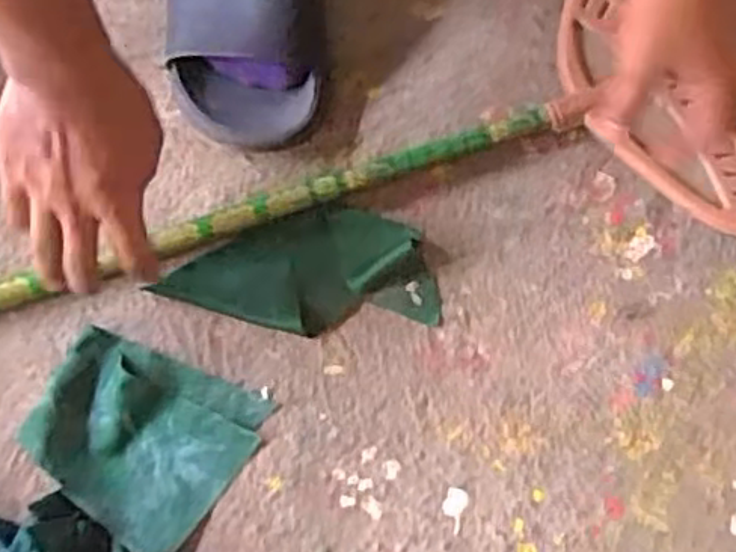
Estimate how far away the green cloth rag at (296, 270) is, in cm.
65.4
